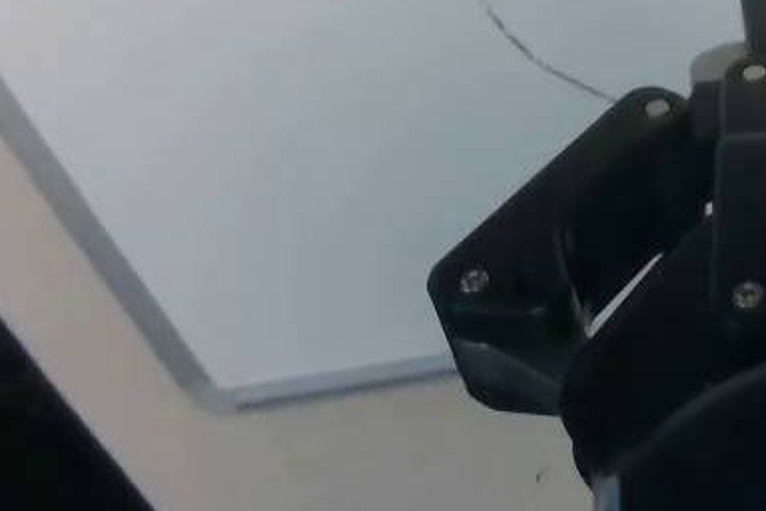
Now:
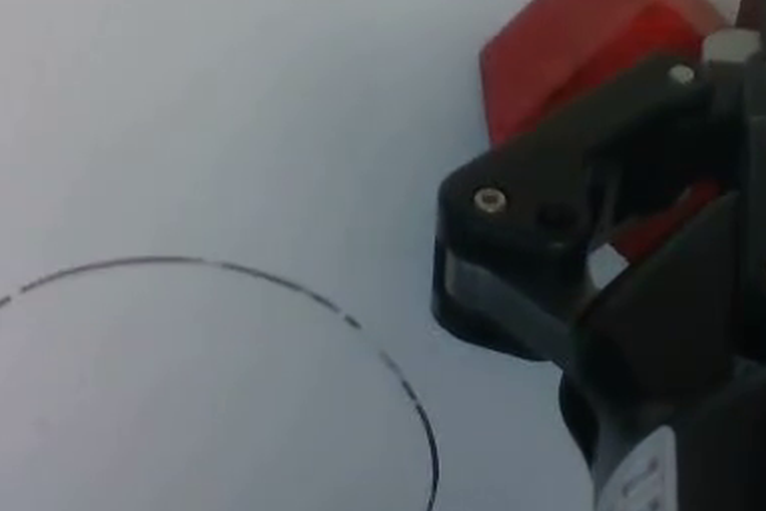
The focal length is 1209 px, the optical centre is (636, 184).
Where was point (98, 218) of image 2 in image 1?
out of view
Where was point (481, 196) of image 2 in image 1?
moved
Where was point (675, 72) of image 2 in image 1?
moved
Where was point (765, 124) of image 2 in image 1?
moved
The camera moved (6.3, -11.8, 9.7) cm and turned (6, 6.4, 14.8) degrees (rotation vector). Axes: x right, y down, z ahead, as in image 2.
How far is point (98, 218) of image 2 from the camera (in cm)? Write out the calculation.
Match in image 1: out of view, so can't triangulate
Estimated depth: about 29.8 cm
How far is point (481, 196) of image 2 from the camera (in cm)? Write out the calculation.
Match in image 1: it moved, so can't triangulate
Estimated depth: about 16.0 cm
